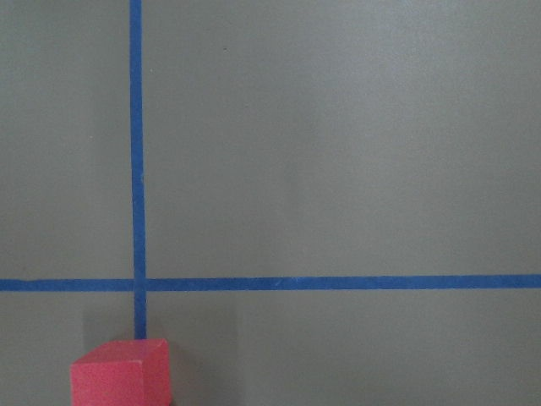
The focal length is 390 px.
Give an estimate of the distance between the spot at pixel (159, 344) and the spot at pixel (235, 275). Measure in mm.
Approx. 77 millimetres
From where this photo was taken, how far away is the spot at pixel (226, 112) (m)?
Approx. 0.312 metres
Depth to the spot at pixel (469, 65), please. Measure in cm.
Approx. 29.5 centimetres
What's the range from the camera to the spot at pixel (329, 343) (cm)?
Approx. 29.5 centimetres
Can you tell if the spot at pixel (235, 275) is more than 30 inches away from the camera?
No
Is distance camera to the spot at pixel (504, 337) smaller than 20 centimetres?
No
